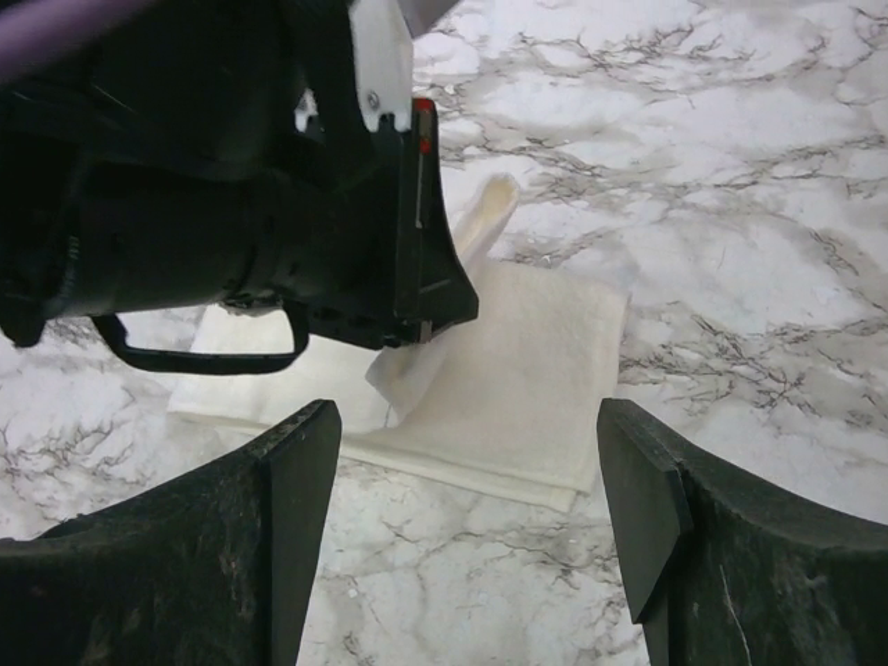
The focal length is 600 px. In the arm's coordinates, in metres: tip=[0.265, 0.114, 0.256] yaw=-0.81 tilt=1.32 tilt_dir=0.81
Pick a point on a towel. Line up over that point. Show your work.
Towel: pixel (469, 416)
Where the gripper would land: (555, 534)
Gap right in the image ≈ -0.054 m
Gap up in the image ≈ 0.077 m
Image right, in the arm's axes = (cos(yaw), sin(yaw)) = (cos(-0.81), sin(-0.81)) = (0.689, -0.724)
Image up, in the arm's axes = (-sin(yaw), cos(yaw)) = (0.724, 0.689)
Move = gap right · image right + gap up · image up = -0.054 · (0.689, -0.724) + 0.077 · (0.724, 0.689) = (0.019, 0.092) m
New position = tip + move = (0.265, 0.114) + (0.019, 0.092) = (0.284, 0.206) m
Length of the move = √(0.019² + 0.092²) = 0.094 m
Lined up to begin with (within 0.02 m)? 0.094 ≥ 0.02, so no
